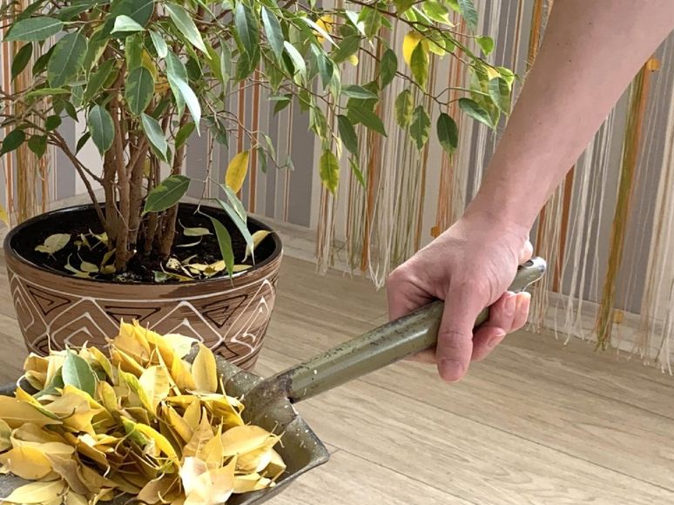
[request] Okay, and how long is the dustpan handle seen at [384, 345] (feet)? Answer in JSON.
[reply] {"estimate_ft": 0.7}
[request] Does a 0.04ft opening suffice to grasp the dustpan handle seen at [384, 345] across its width? Answer in JSON.
[reply] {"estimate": false}
[request] Sanity check: how long is the ceramic flower pot seen at [142, 304] really (feet)? Answer in JSON.
[reply] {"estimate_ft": 0.8}
[request] Figure out the length of the brown pot rim seen at [145, 286]. (Unit: feet) Answer in JSON.
[reply] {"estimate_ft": 0.9}
